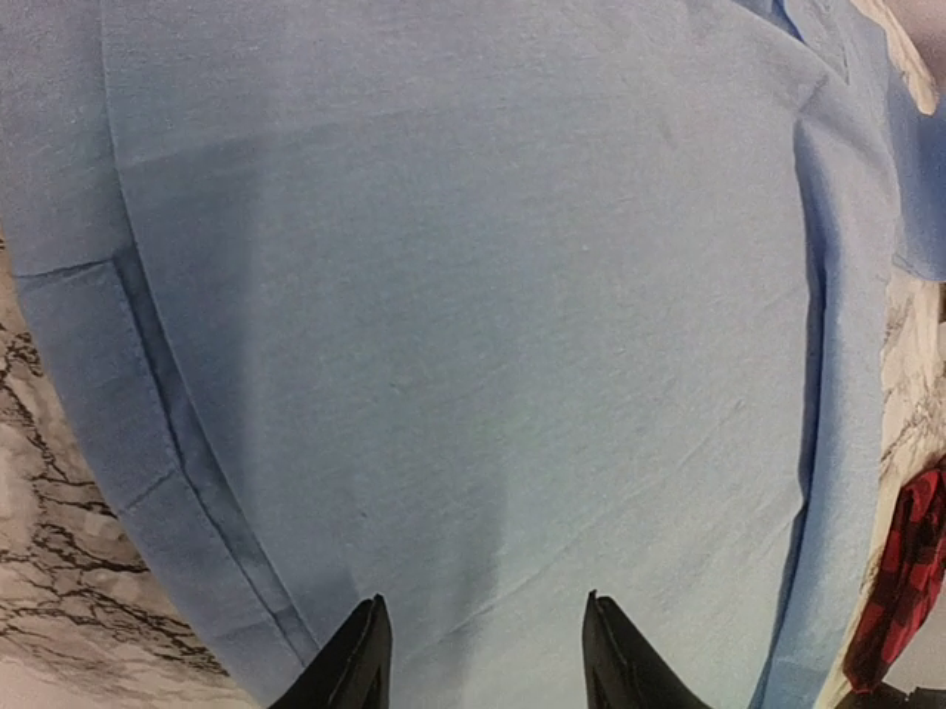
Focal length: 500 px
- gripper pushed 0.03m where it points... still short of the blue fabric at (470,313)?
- Yes.
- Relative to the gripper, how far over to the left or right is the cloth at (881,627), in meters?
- 0.354m to the right.
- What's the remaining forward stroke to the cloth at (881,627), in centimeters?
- 11.6cm.
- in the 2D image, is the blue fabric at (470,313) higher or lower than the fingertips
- Higher.
